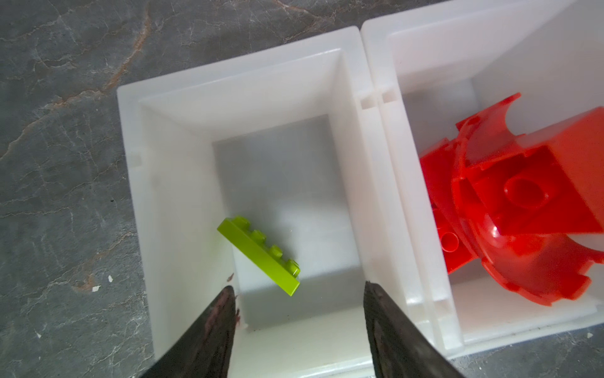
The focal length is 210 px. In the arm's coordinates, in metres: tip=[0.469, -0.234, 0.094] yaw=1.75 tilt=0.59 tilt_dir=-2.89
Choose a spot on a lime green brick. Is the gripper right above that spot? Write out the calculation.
Lime green brick: at (282, 271)
Going straight down, the gripper lands at: (304, 261)
Gap right in the picture ≈ -0.013 m
Gap up in the picture ≈ 0.001 m
Picture right, in the arm's axes = (cos(yaw), sin(yaw)) = (cos(1.75), sin(1.75)) = (-0.178, 0.984)
Picture up, in the arm's axes = (-sin(yaw), cos(yaw)) = (-0.984, -0.178)
Move = gap right × picture right + gap up × picture up = -0.013 × (-0.178, 0.984) + 0.001 × (-0.984, -0.178) = (0.001, -0.013) m
Target = tip + move = (0.469, -0.234) + (0.001, -0.013) = (0.470, -0.247) m
Distance to move = √(0.001² + (-0.013)²) = 0.013 m
Lined up (within 0.02 m)? 0.013 < 0.02, so yes
